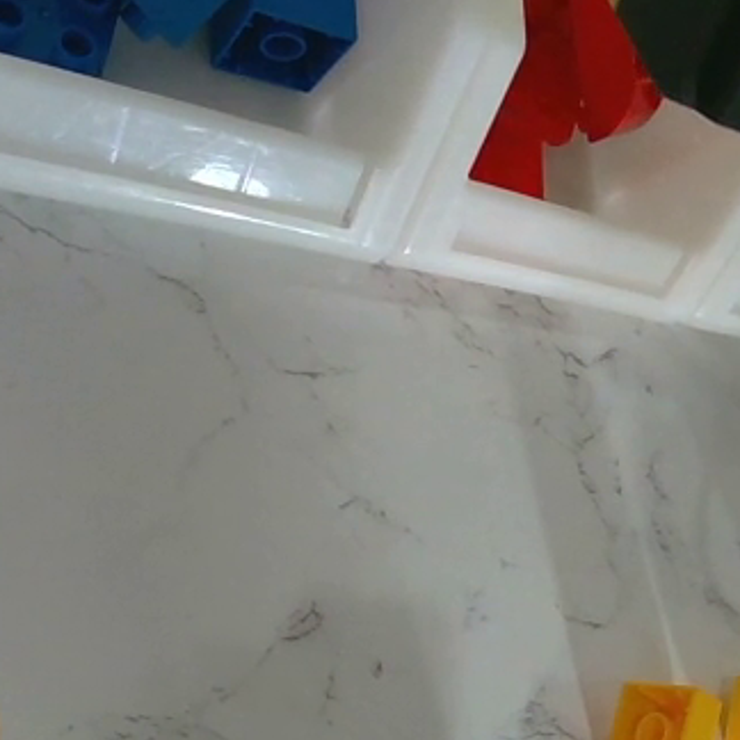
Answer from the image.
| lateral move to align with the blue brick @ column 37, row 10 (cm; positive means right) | -9.8 |
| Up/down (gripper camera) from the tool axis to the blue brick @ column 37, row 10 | up |
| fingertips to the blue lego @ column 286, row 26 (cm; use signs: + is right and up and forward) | (-4.4, 4.5, 19.8) |
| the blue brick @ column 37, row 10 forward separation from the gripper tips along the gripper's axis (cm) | 16.3 |
